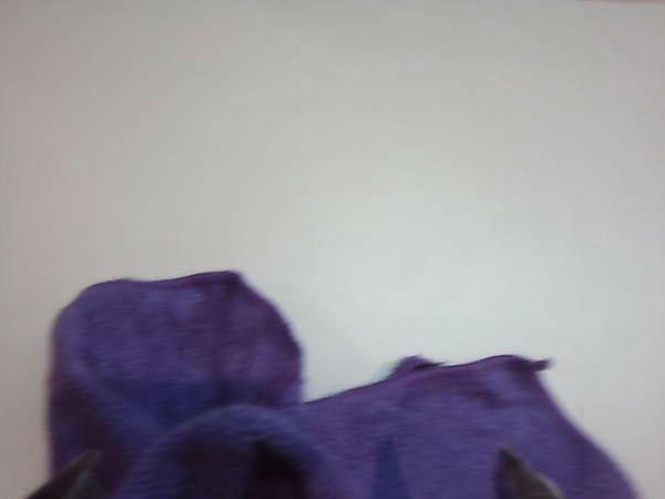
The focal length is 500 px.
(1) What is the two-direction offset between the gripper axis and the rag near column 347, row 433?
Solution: 0.9 cm right, then 4.6 cm down
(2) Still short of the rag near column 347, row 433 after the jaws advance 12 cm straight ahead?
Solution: no
